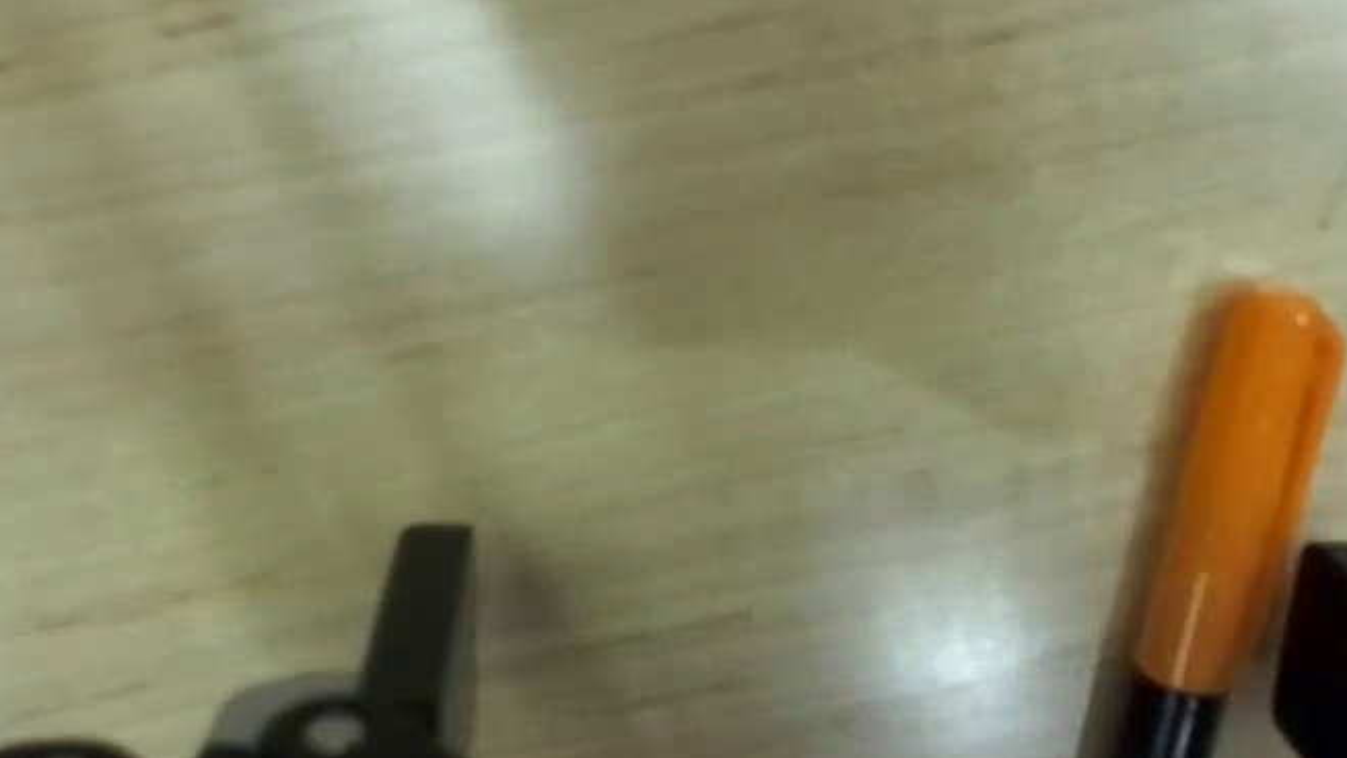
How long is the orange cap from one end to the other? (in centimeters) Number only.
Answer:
4.2
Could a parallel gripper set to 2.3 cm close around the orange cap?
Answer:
Yes
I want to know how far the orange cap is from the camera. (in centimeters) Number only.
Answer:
14.7
